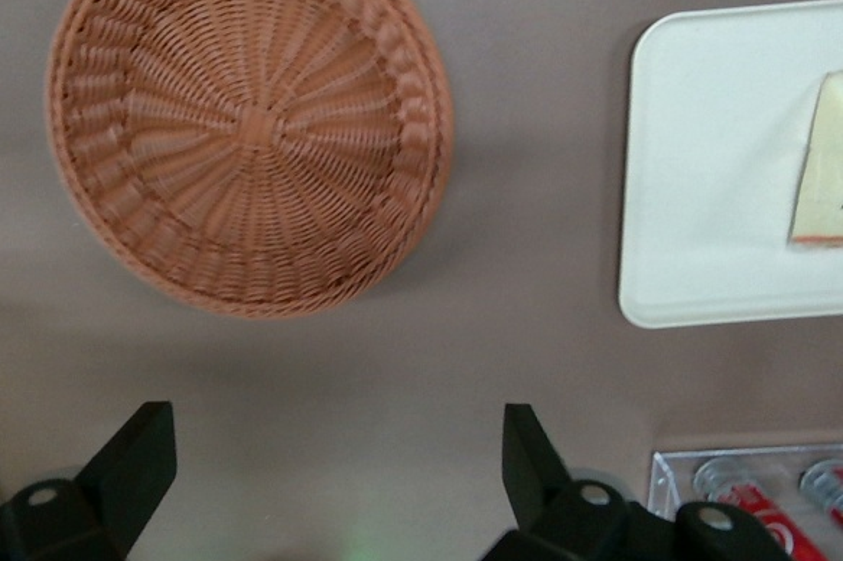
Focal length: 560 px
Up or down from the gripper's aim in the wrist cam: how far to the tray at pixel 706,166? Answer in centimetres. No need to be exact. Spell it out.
up six centimetres
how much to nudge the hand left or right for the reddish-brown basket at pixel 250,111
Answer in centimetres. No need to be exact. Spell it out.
left nine centimetres
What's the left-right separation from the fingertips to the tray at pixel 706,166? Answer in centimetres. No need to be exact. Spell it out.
right twenty-eight centimetres
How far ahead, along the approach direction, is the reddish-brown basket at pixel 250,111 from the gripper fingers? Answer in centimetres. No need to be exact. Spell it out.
twenty-nine centimetres
